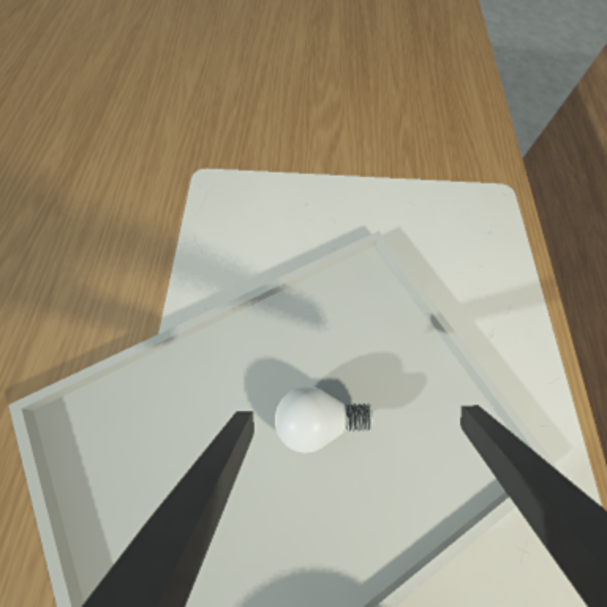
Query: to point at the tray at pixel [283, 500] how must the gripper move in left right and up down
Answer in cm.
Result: 3.9 to the left, then 7.2 down
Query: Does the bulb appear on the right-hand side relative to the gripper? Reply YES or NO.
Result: NO.
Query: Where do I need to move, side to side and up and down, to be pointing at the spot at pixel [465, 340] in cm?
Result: 8.8 to the right, then 0.7 up
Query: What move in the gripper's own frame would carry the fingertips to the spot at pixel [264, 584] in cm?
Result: 4.7 to the left, then 10.5 down, then 1.8 forward
